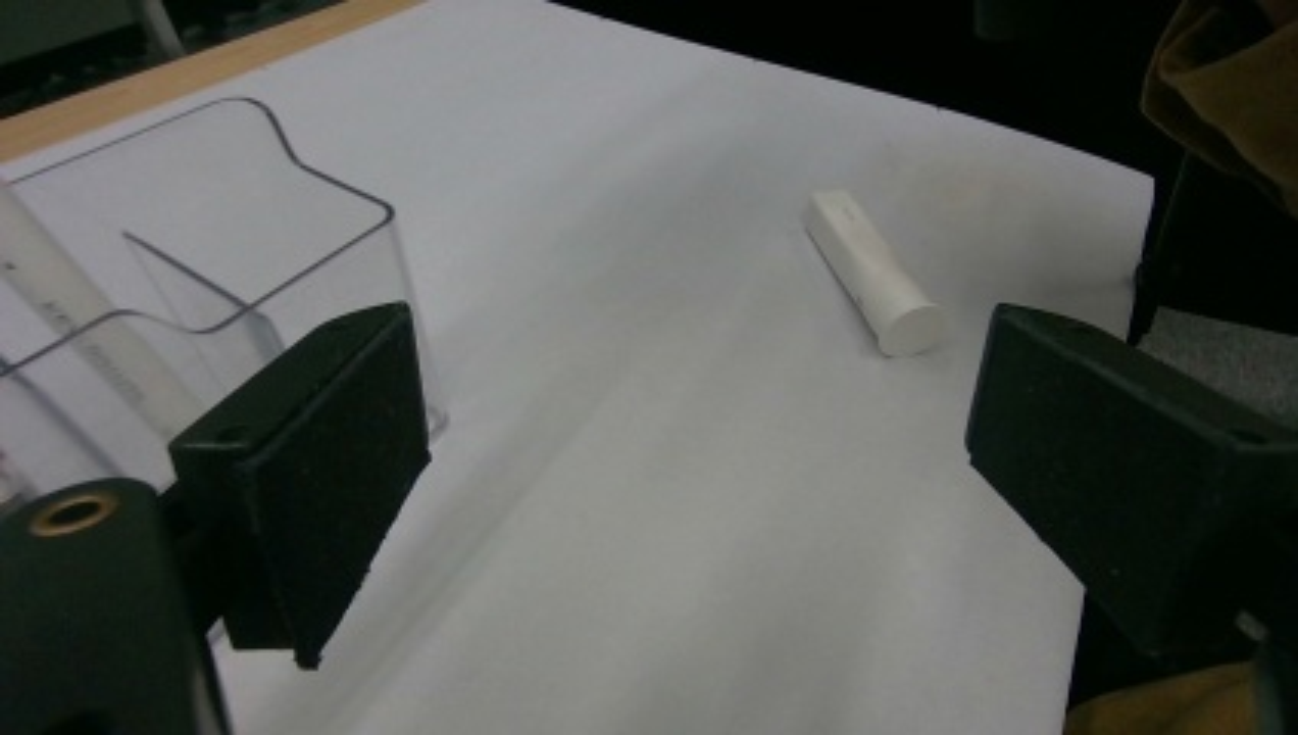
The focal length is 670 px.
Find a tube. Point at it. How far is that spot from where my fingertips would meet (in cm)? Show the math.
Where the fingertips would meet: pixel (708, 379), depth ≈ 11.2 cm
Tube: pixel (880, 274), depth ≈ 26.2 cm
Ahead = object depth - fingertip depth = 26.2 - 11.2 = 15.0 cm
Right of the fingertips ≈ 8.1 cm
Down from the fingertips ≈ -3.9 cm
Distance = √(ahead² + right² + down²) = √(15.0² + 8.1² + (-3.9)²) = 17.5 cm
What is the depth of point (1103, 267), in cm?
30.7
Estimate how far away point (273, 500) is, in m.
0.065
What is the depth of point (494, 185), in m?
0.340
